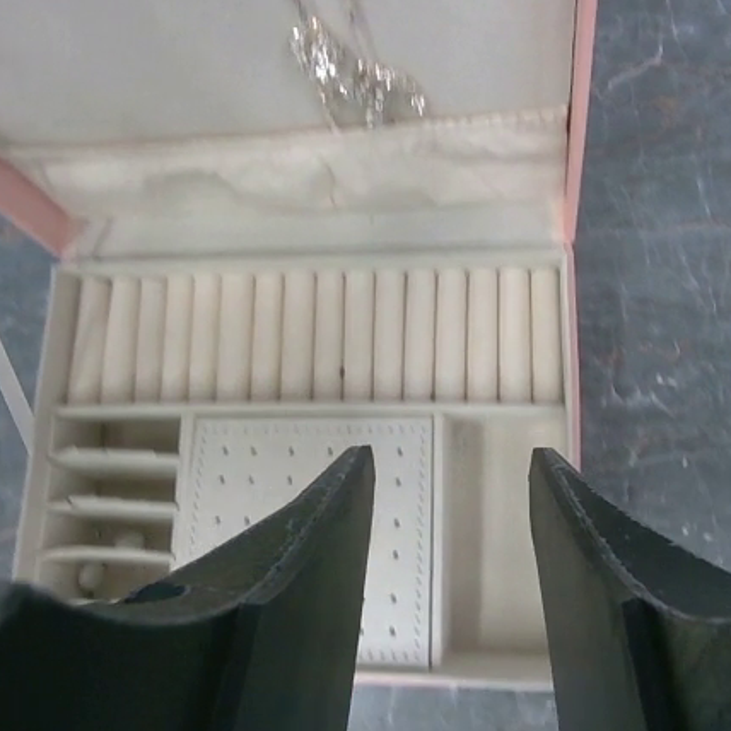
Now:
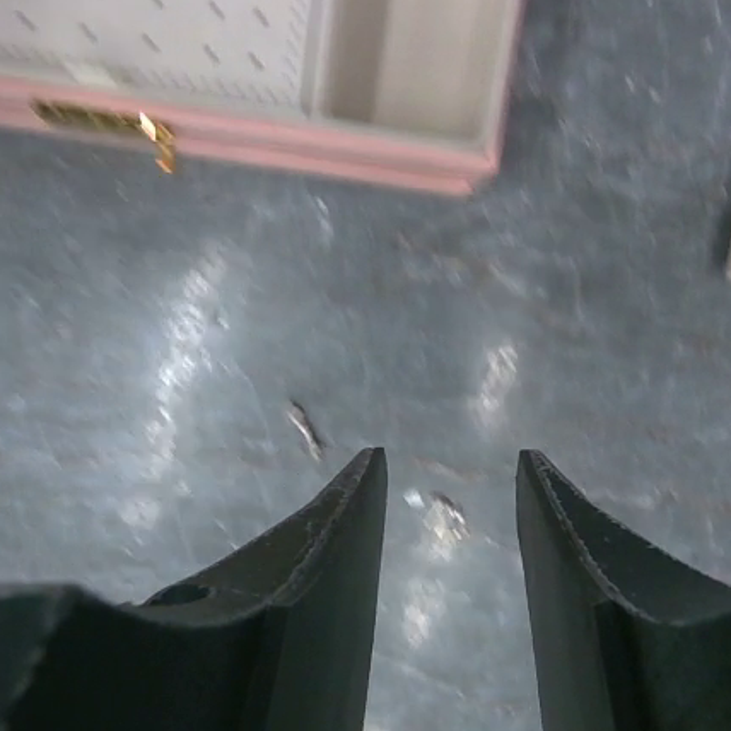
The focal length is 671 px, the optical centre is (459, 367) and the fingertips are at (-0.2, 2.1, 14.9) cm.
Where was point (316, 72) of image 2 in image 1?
[436, 633]
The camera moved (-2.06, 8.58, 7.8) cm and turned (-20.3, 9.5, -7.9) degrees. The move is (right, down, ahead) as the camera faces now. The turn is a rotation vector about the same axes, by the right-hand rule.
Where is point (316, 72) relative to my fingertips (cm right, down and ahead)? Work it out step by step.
Match in image 1: (436, 633)
Lens distortion: small
With the camera's turn undone = (436, 633) rotated by (20.3, -9.5, 7.9) degrees = (309, 373)
Disparity in y = 373 − 72 = 301 px
Pixels from centre = 373 − 367 = 6 px
Depth = (focal length × move down − pixels from centre × move ahead) ÷ disparity = (671 × 8.58 − 6 × 7.8) ÷ 301 = (5757.18 − 46.8) ÷ 301 = 5710.38 ÷ 301 = 19.0 cm
Right of the camera = (x − centre x) × depth ÷ focal length = (316 − 459) × 19.0 ÷ 671 = -4.0 cm
Down from the camera = (y − centre y) × depth ÷ focal length = (72 − 367) × 19.0 ÷ 671 = -8.4 cm
From the fingertips = (right, down, depth) − fingertips = (-4.0, -8.4, 19.0) − (-0.2, 2.1, 14.9) = (-3.8, -10.5, 4.1) cm
Would closing now pinch that exact spot? no
